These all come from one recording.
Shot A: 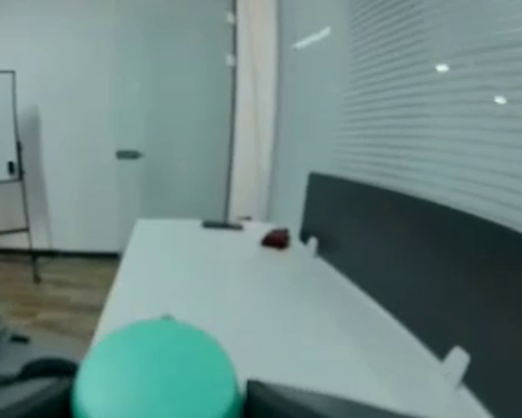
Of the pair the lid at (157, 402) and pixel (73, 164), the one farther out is pixel (73, 164).
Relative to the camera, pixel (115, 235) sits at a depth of 2.27m.
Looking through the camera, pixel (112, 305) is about 0.45m away.
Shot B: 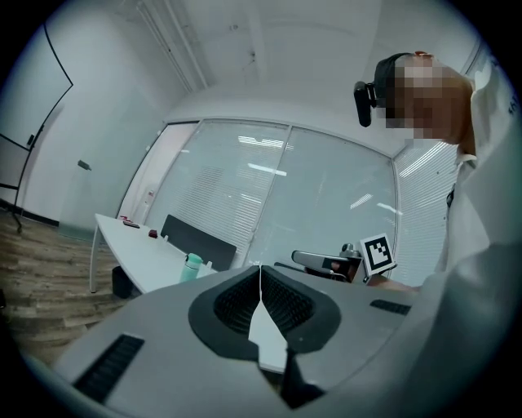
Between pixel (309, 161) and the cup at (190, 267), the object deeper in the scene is pixel (309, 161).
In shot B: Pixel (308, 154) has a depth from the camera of 1.13m.
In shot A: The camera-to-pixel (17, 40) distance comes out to 1.64m.
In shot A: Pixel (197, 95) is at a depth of 2.11m.
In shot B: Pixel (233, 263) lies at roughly 0.92m from the camera.
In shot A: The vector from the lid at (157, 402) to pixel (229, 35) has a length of 2.51m.
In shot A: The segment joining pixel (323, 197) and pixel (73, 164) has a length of 2.16m.
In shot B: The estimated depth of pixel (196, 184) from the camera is 1.20m.
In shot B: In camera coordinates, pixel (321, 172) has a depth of 1.05m.
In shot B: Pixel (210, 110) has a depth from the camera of 1.57m.
